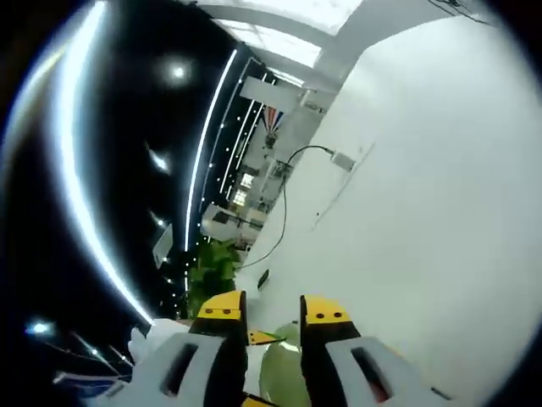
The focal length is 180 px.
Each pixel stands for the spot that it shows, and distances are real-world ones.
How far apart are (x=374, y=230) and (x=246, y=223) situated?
4.367 metres

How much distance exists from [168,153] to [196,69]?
1.727m

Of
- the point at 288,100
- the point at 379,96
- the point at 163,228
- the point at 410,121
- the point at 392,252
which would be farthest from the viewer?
the point at 288,100

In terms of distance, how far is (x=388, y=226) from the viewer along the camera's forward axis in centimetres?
22.2

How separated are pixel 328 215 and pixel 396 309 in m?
0.291

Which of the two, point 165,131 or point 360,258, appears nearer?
point 360,258

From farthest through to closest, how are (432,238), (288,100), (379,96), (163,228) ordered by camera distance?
(288,100) → (163,228) → (379,96) → (432,238)

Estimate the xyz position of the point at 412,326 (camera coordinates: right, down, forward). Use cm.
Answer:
(13.5, 12.0, 11.8)

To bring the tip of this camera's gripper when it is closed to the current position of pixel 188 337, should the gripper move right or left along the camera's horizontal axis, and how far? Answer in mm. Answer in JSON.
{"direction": "left", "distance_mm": 48}

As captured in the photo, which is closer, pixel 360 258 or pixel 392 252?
pixel 392 252

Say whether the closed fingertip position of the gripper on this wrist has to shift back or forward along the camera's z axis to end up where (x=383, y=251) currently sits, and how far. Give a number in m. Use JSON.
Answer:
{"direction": "forward", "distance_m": 0.086}

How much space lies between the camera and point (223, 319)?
7.0cm

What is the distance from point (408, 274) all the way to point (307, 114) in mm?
1486

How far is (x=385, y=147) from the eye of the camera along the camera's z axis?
0.928 ft

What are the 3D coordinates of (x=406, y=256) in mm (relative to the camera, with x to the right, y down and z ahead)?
(149, 56, 172)

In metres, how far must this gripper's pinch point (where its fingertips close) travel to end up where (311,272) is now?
0.277

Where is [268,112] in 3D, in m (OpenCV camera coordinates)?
(-0.378, -2.770, 4.576)

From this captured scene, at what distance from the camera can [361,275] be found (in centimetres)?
23.5

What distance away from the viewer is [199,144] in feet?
12.335

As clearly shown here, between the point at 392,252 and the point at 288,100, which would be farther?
the point at 288,100

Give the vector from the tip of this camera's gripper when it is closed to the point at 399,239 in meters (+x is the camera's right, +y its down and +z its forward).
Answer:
(0.141, -0.017, 0.066)

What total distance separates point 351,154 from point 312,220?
0.213 m

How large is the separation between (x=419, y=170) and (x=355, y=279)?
0.186m

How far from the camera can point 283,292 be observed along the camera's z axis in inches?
19.16

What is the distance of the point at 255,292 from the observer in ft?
2.330

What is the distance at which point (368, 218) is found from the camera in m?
0.273

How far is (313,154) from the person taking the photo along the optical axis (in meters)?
0.765
